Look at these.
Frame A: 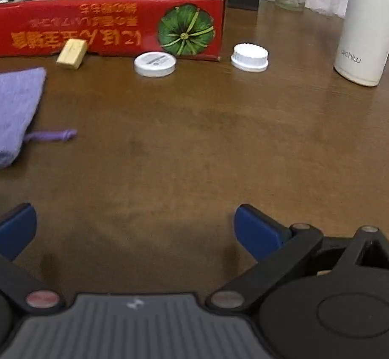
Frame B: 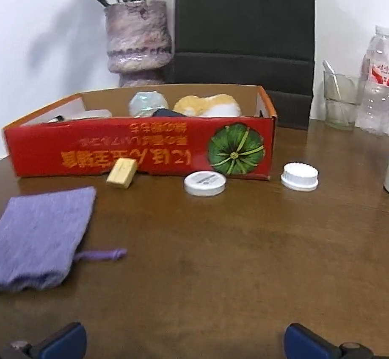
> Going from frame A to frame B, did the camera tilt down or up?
up
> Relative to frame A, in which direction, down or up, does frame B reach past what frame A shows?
up
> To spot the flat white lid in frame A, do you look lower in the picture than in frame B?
no
